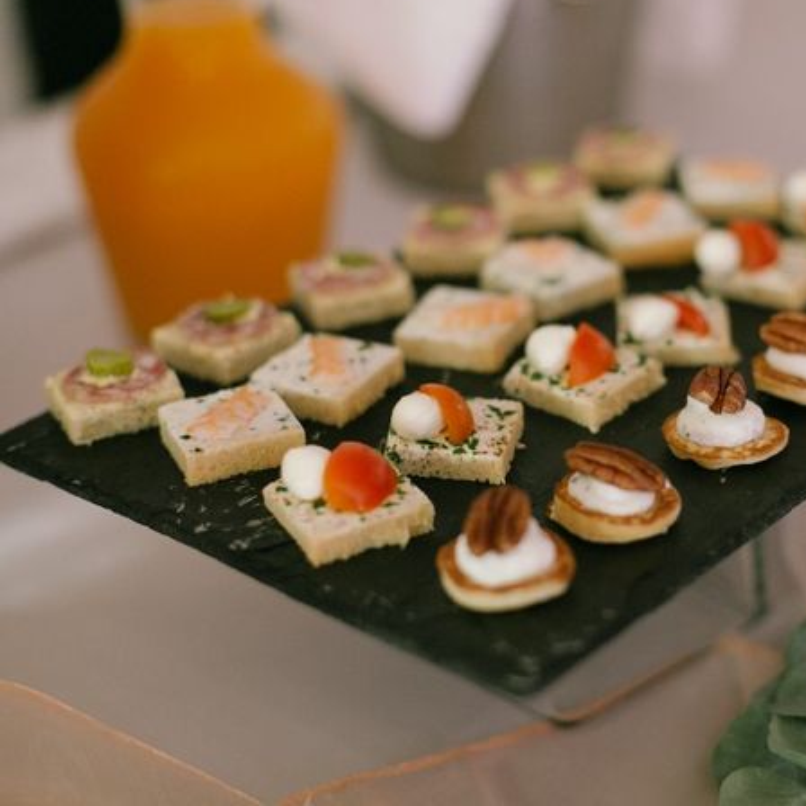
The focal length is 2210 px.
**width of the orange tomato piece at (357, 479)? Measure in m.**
0.020

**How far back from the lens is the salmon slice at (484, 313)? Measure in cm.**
75.6

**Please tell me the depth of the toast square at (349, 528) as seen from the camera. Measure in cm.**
64.2

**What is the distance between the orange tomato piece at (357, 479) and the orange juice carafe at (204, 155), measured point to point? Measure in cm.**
28.5

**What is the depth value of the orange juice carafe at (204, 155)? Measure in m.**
0.894

